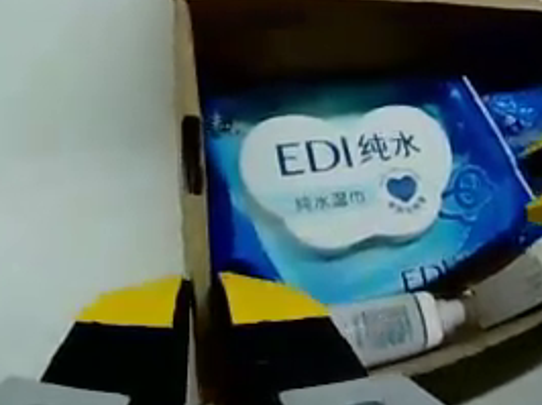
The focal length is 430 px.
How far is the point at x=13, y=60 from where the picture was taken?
About 0.240 meters
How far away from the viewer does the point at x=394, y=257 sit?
About 0.196 meters
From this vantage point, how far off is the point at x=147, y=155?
About 0.229 meters
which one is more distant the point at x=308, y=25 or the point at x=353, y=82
The point at x=353, y=82
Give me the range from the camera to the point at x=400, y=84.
About 0.230 meters
